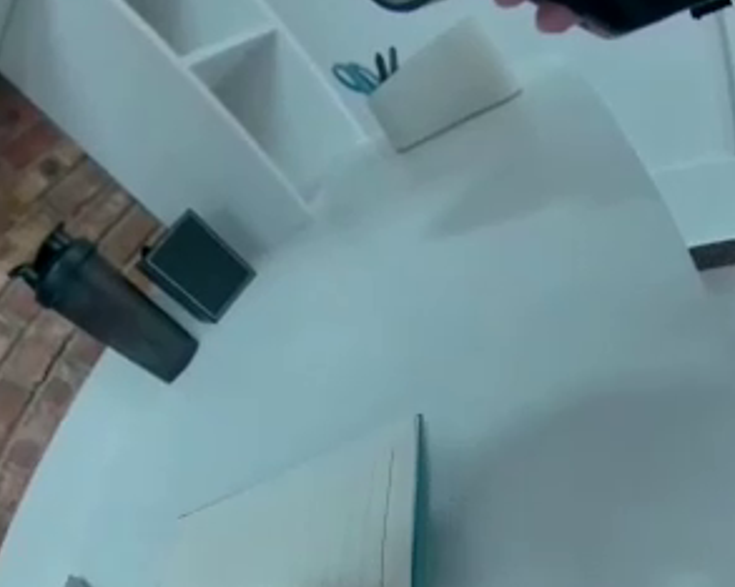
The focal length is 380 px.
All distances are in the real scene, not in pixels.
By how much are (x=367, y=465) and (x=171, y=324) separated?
0.364 metres

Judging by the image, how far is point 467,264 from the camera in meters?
0.243

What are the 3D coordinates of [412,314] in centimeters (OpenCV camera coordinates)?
(2.8, 1.3, 23.8)

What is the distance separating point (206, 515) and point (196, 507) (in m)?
0.040

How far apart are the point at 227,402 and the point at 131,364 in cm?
26.1

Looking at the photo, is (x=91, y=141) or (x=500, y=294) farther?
(x=91, y=141)

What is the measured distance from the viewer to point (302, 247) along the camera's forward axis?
0.472 meters

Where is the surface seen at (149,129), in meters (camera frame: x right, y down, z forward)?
(-0.279, -0.229, 0.477)

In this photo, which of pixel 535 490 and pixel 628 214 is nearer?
pixel 535 490

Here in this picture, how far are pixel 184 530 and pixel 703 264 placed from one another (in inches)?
12.91

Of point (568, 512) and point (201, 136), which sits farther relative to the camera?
point (201, 136)

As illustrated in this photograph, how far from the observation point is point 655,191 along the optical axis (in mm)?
195

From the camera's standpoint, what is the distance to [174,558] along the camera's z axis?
0.598ft

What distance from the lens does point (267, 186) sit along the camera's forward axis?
507mm

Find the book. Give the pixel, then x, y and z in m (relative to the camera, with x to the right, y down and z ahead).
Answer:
(294, 548), at (-0.034, 0.109, 0.139)

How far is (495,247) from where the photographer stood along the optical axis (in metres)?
0.240

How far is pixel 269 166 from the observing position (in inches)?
19.27

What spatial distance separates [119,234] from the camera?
59.8cm
